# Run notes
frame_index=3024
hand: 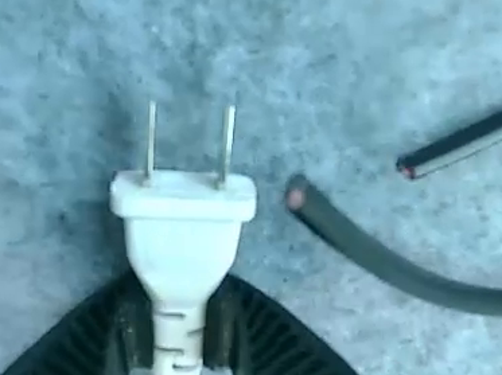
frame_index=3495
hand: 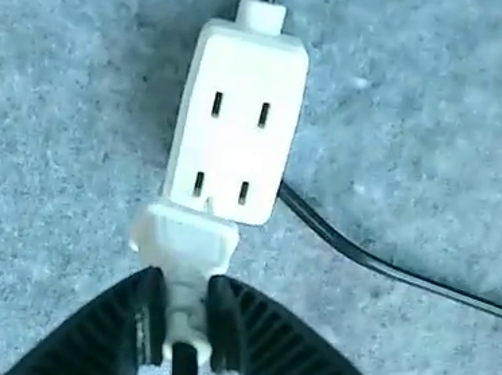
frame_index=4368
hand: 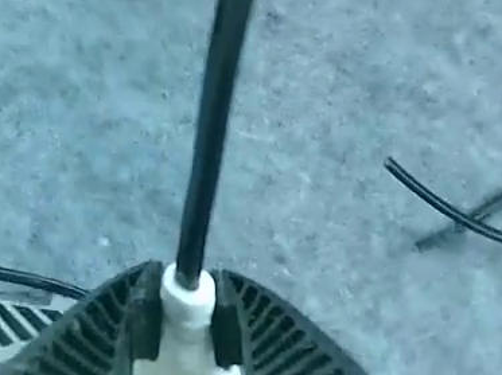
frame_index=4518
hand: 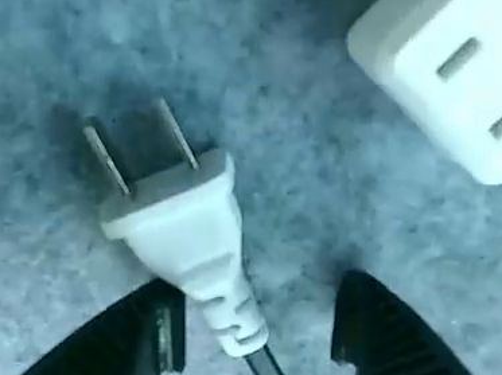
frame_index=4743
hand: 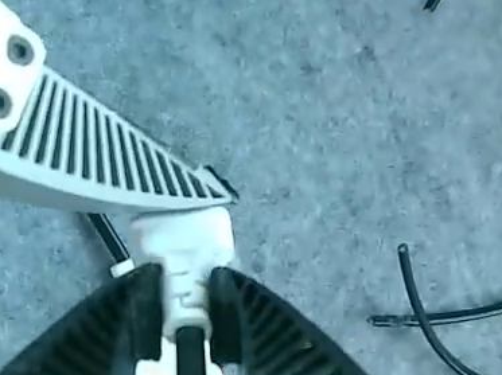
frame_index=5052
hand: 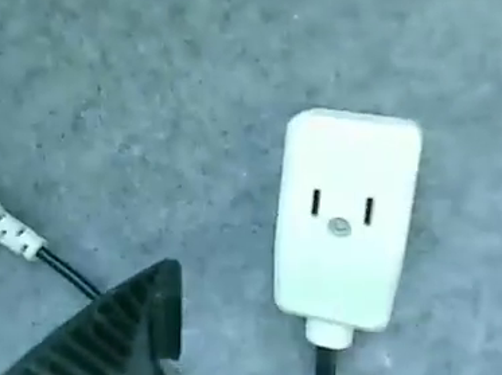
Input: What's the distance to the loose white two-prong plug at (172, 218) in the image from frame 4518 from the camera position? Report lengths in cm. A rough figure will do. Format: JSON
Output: {"value_cm": 10}
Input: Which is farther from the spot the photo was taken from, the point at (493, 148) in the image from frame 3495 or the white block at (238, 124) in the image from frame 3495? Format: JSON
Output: {"value": "point at (493, 148) in the image from frame 3495"}
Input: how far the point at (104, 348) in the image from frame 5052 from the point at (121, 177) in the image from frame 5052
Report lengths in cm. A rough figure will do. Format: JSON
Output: {"value_cm": 8}
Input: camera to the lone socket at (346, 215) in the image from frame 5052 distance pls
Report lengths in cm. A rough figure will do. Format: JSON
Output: {"value_cm": 14}
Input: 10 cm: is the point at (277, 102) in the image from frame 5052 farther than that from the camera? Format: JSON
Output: {"value": true}
